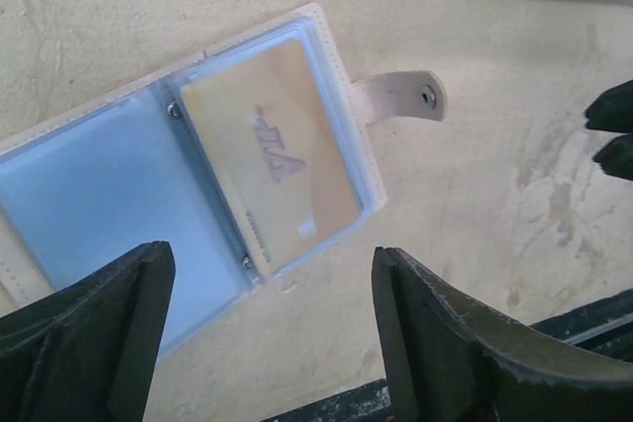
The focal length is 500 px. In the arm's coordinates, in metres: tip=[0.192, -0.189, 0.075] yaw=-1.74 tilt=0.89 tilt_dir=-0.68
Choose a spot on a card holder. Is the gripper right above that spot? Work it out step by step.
Card holder: at (158, 165)
Where the gripper would land: (198, 221)
Offset right in the image ≈ -0.016 m
Offset up in the image ≈ 0.023 m
Image right, in the arm's axes = (cos(yaw), sin(yaw)) = (cos(-1.74), sin(-1.74)) = (-0.168, -0.986)
Image up, in the arm's axes = (-sin(yaw), cos(yaw)) = (0.986, -0.168)
Move = offset right * image right + offset up * image up = -0.016 * (-0.168, -0.986) + 0.023 * (0.986, -0.168) = (0.025, 0.012) m
Goal = tip + move = (0.192, -0.189) + (0.025, 0.012) = (0.217, -0.177) m
Distance to move = sqrt(0.025^2 + 0.012^2) = 0.028 m
Lined up (within 0.02 m)? 0.028 >= 0.02, so no
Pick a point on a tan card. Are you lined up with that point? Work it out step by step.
Tan card: at (274, 157)
Where the gripper would land: (198, 221)
Offset right in the image ≈ 0.030 m
Offset up in the image ≈ 0.025 m
Image right, in the arm's axes = (cos(yaw), sin(yaw)) = (cos(-1.74), sin(-1.74)) = (-0.168, -0.986)
Image up, in the arm's axes = (-sin(yaw), cos(yaw)) = (0.986, -0.168)
Move = offset right * image right + offset up * image up = 0.030 * (-0.168, -0.986) + 0.025 * (0.986, -0.168) = (0.020, -0.034) m
Goal = tip + move = (0.192, -0.189) + (0.020, -0.034) = (0.212, -0.223) m
Distance to move = sqrt(0.020^2 + (-0.034)^2) = 0.039 m
Lined up (within 0.02 m)? 0.039 >= 0.02, so no
